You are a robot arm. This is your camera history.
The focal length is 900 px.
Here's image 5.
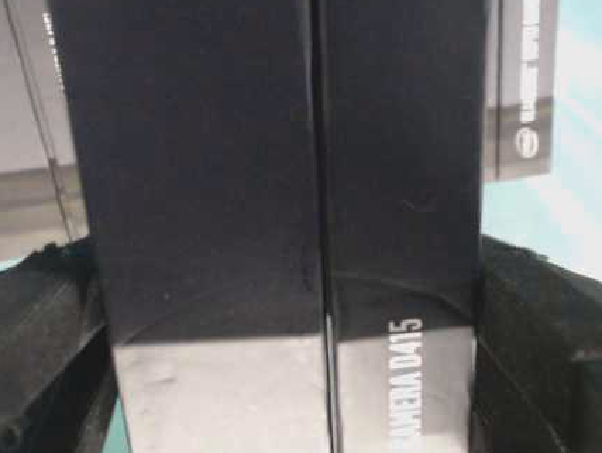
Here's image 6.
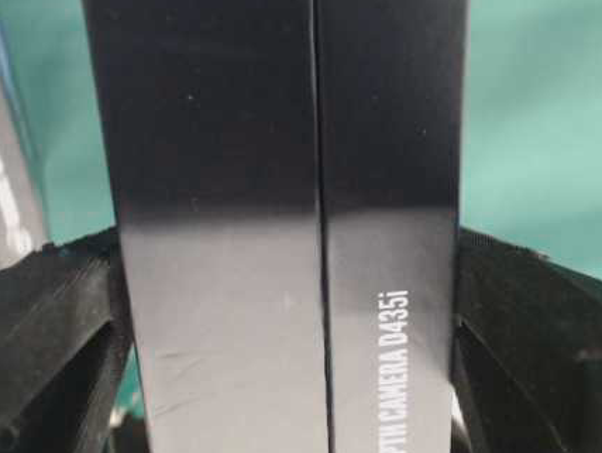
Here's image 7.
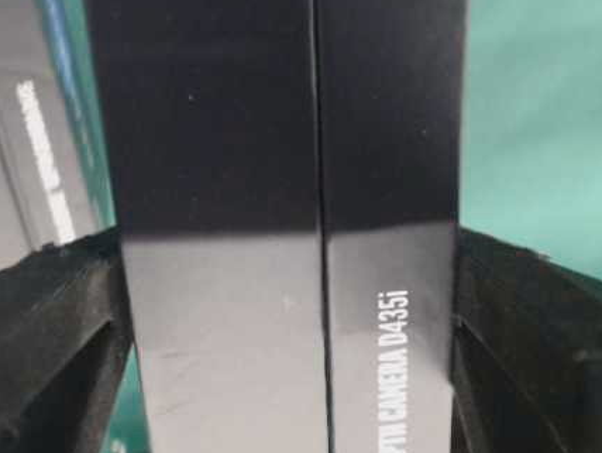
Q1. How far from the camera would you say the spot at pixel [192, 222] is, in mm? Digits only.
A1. 130

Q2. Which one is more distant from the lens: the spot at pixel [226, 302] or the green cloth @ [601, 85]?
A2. green cloth @ [601, 85]

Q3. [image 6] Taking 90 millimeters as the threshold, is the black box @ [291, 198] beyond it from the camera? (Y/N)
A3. Y

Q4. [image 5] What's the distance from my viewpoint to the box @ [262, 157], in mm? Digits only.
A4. 115

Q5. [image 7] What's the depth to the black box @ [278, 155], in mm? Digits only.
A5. 126

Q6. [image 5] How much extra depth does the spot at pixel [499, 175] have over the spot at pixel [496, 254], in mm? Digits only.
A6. 193

